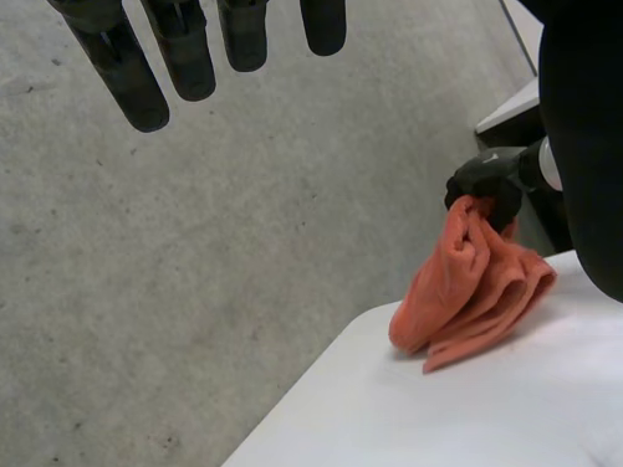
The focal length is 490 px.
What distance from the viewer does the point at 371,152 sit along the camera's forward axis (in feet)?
3.885

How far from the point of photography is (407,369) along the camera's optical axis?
0.626 meters

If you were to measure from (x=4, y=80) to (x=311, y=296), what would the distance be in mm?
563

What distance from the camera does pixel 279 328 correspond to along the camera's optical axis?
2.711 feet

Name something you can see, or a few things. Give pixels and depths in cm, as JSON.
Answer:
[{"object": "orange towel", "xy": [475, 286], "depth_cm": 57.4}]

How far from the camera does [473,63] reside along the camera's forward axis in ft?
6.183

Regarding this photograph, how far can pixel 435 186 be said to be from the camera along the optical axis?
4.462ft

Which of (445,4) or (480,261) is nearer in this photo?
(480,261)

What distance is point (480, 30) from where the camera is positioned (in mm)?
2071

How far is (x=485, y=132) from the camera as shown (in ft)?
5.663

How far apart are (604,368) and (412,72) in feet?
4.012

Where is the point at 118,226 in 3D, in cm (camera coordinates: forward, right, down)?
(68.8, -26.5, -0.9)

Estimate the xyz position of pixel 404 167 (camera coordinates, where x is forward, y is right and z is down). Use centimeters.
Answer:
(127.6, 24.6, -17.5)

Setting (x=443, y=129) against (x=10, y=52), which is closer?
(x=10, y=52)

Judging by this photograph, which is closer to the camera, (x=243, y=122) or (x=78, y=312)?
(x=78, y=312)

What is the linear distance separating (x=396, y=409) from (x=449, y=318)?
13.6 centimetres

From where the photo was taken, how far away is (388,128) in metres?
1.280

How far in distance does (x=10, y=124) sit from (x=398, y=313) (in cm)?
55.7
